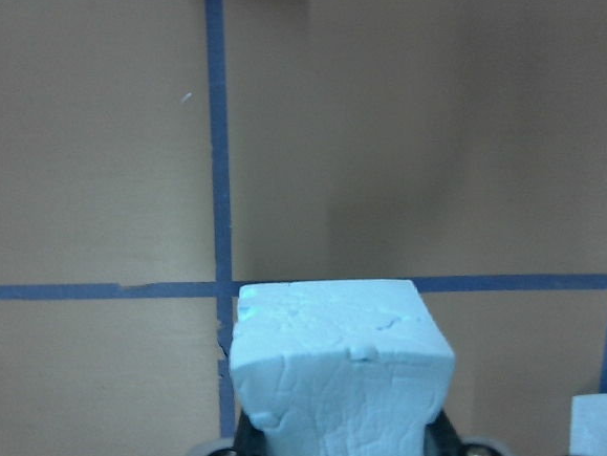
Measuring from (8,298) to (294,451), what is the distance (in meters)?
0.244

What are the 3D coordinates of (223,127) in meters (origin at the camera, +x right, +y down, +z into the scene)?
(-0.046, -0.058, 0.281)

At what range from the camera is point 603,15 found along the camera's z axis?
270 mm

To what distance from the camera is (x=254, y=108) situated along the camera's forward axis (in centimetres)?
27.9

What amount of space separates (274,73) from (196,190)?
3.16 inches

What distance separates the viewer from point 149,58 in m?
0.275

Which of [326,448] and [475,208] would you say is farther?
[475,208]

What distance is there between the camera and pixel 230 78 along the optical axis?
277 millimetres

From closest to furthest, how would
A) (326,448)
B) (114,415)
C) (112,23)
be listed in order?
(326,448)
(112,23)
(114,415)

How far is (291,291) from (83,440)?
23.7cm

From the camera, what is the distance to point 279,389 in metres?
0.129

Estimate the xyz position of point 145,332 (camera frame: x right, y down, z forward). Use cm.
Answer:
(-9.8, 6.5, 30.0)

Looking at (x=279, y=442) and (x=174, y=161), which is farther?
(x=174, y=161)

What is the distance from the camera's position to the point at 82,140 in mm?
282

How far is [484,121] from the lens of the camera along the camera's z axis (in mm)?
279

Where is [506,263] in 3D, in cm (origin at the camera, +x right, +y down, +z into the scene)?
(12.2, 2.1, 29.2)

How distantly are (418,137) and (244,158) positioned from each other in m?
0.101

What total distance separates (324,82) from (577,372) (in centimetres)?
23.6

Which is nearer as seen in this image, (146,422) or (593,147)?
(593,147)

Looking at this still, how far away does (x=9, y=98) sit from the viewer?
0.279 m

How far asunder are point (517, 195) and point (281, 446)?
0.217 m

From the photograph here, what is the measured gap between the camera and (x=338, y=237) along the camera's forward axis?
0.951 ft

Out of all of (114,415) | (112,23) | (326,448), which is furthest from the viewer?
(114,415)
